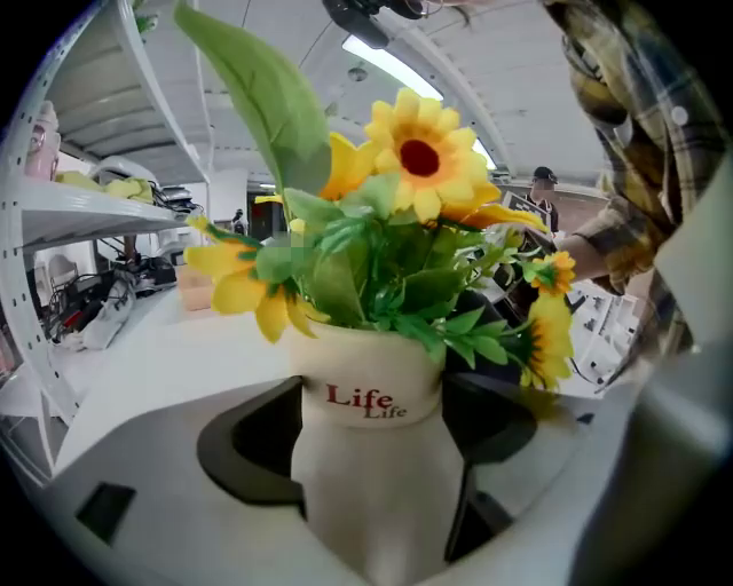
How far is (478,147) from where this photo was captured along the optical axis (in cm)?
197.7

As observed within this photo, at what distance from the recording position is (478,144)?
1924 mm

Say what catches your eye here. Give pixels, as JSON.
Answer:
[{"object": "flower pot", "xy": [367, 395]}]

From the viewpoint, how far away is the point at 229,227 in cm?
388.0
